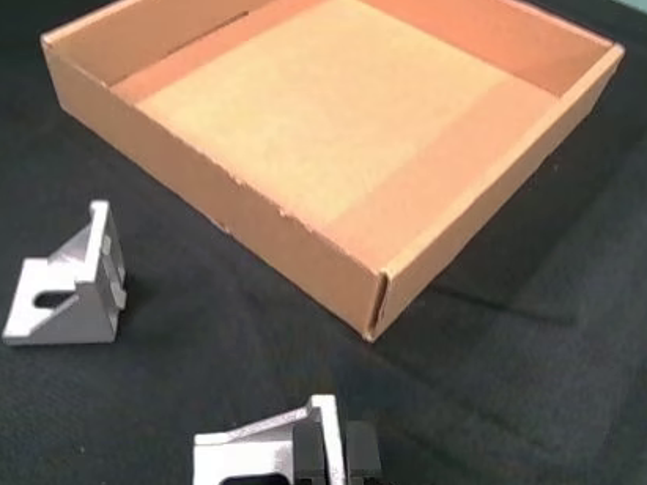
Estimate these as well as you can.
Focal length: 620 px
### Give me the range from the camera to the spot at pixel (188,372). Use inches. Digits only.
8.7

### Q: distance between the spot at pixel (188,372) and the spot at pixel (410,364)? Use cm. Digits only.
8.1

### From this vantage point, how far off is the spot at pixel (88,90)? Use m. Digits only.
0.272

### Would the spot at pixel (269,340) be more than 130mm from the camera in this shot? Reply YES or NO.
YES

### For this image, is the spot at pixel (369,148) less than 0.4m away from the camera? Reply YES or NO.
YES

